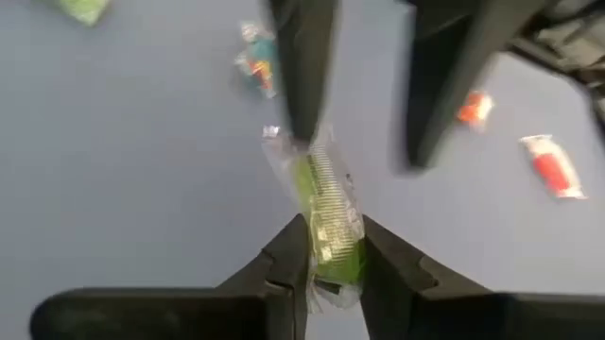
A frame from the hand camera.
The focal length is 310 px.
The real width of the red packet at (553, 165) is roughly 1.4 inches.
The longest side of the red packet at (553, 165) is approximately 2.9 inches.
